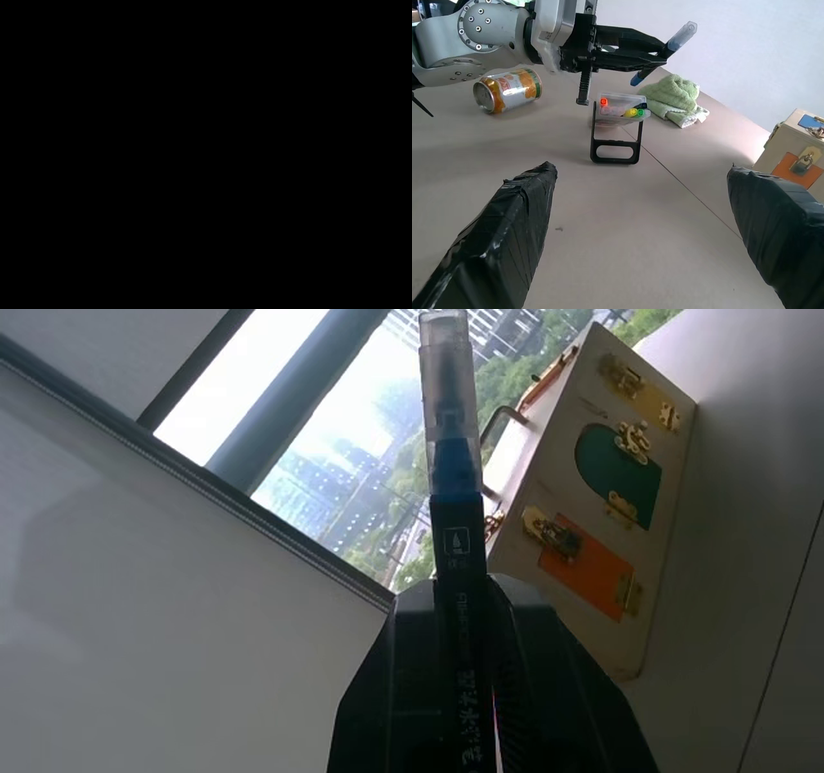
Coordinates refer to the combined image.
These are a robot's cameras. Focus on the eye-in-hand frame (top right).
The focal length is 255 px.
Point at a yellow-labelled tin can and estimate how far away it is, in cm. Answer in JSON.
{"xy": [508, 90], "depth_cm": 41.6}
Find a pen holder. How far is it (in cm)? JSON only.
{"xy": [622, 108], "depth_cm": 34.9}
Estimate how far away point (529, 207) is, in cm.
7.3
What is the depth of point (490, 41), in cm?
25.3
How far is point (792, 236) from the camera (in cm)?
6.3
